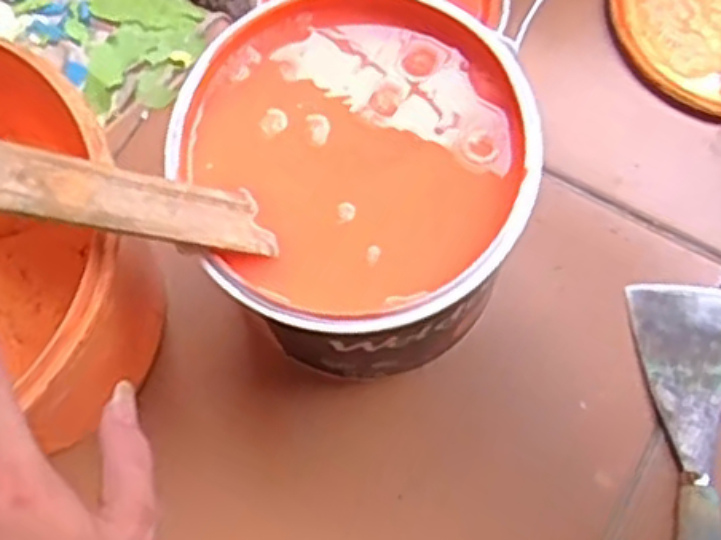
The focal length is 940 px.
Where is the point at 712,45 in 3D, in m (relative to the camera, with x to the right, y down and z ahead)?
(0.248, -0.159, 0.655)

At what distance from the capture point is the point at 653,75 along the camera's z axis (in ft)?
2.12

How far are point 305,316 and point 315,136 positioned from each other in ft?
0.31

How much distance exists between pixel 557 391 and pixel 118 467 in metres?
0.31

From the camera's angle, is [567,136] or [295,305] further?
[567,136]

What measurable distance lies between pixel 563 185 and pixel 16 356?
14.64 inches

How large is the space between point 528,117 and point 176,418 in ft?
0.95

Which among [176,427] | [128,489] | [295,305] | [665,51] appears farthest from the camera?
[665,51]

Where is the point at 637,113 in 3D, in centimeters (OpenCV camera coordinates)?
(18.8, -10.7, 63.7)

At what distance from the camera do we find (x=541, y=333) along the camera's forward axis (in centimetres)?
60.4

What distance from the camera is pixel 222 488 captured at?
59.0cm

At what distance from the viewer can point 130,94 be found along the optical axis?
0.65 metres

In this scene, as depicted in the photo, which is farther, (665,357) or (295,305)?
(665,357)

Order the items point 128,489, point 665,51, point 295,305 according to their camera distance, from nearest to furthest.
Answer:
1. point 128,489
2. point 295,305
3. point 665,51

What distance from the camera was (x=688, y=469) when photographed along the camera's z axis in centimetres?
57.5

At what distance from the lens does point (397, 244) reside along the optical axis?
45.4 cm

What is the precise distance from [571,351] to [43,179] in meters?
0.36

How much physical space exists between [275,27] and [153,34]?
220mm

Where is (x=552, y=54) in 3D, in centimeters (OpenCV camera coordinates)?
(13.4, -15.1, 65.0)

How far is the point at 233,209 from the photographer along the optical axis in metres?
0.46

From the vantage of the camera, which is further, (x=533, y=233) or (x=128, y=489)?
(x=533, y=233)

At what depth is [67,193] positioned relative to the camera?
14.88 inches

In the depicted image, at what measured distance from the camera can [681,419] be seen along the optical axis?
58.6cm
